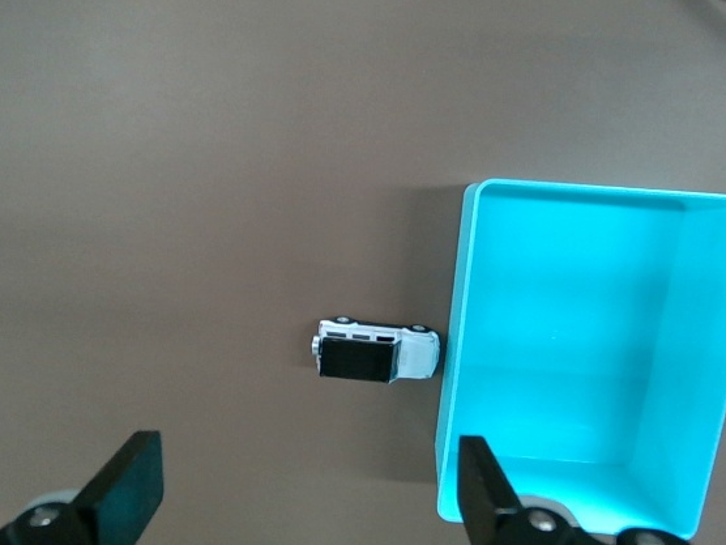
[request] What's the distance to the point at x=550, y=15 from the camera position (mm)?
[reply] That's 468 mm.
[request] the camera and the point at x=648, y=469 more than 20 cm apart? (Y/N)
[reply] Y
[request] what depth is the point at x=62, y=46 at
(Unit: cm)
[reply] The camera is 47.7 cm from the point at x=62, y=46.
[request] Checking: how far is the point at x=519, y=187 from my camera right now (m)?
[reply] Around 0.465 m.
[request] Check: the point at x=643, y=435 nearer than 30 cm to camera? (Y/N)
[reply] N
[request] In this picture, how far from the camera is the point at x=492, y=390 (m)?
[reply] The depth is 0.560 m.
